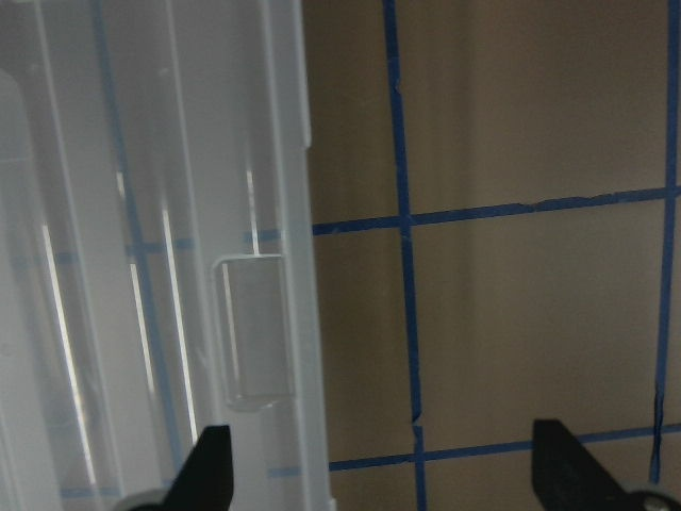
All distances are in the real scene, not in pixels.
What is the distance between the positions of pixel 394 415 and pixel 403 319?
3.91 inches

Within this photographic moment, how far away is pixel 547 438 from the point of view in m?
0.135

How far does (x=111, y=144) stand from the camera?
0.416m

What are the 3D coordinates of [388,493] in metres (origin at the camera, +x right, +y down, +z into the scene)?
(0.047, 0.242, 0.503)

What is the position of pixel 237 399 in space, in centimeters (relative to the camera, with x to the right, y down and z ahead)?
(-10.0, 13.8, 47.4)

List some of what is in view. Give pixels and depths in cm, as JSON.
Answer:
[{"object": "notch", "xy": [256, 330], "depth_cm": 45.8}]

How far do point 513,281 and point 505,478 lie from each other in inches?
8.23

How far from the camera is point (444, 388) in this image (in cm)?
47.7

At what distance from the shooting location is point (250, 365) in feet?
1.529

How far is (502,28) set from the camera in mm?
402

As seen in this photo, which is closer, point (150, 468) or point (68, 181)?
point (68, 181)

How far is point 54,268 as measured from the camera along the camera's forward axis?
0.437m

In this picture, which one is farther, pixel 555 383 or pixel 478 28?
pixel 555 383

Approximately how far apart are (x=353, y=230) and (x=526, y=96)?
184 millimetres

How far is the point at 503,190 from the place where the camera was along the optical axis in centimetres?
43.3

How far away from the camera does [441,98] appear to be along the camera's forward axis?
0.414m

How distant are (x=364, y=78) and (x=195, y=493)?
1.188 feet

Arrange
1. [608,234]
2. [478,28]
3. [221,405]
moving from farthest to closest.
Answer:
1. [221,405]
2. [608,234]
3. [478,28]
